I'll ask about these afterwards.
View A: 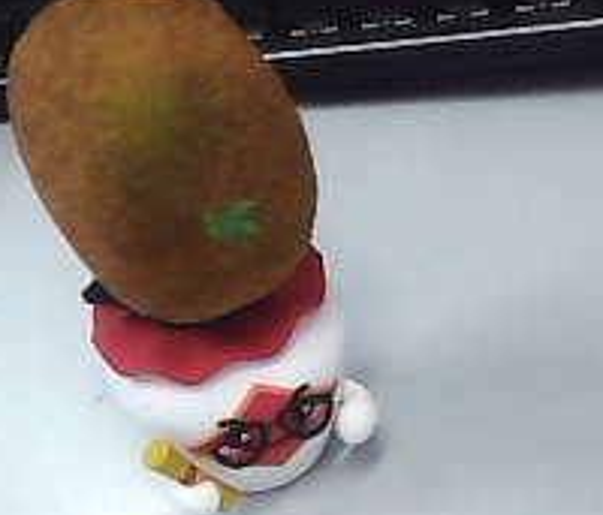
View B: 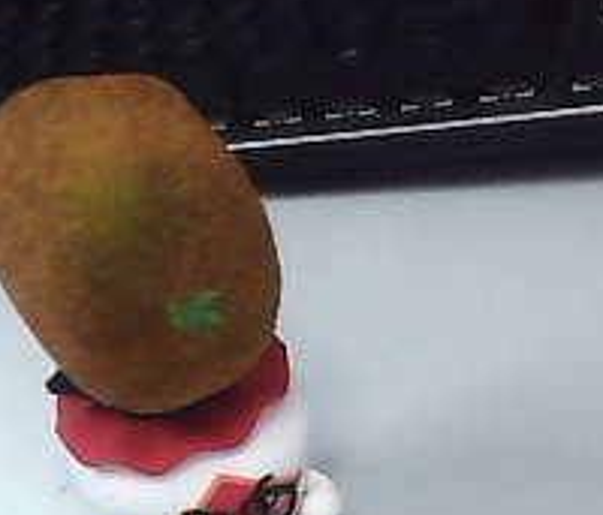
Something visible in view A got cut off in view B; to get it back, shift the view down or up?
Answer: Down
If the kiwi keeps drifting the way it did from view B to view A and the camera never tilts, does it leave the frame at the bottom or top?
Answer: Top
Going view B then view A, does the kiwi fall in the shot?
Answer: No
